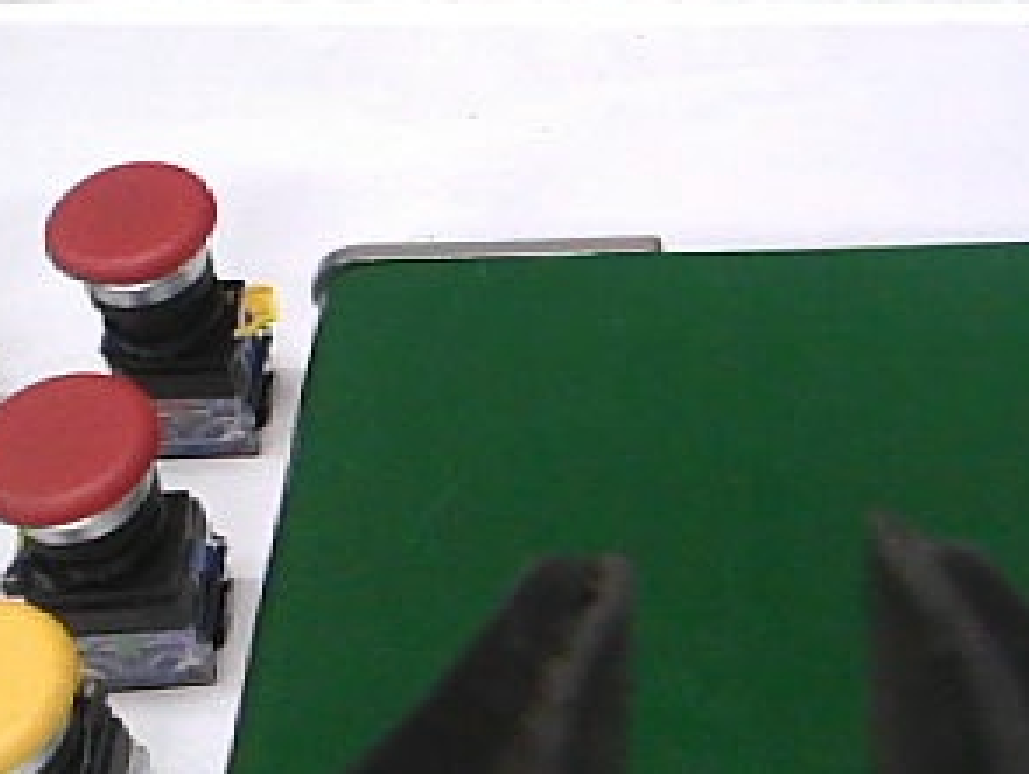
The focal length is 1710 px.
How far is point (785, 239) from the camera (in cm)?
49.1
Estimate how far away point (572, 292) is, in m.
0.385
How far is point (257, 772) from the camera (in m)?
0.308
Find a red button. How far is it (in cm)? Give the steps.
Position in the image: (127, 222)
Edge pixels: (47, 222), (215, 222)
Apparent size = 215 - 47 = 168 px
Real size ≈ 3.8 cm
Distance from the camera = focal length · real size / apparent size = 1710 · 3.8 / 168 = 38.7 cm
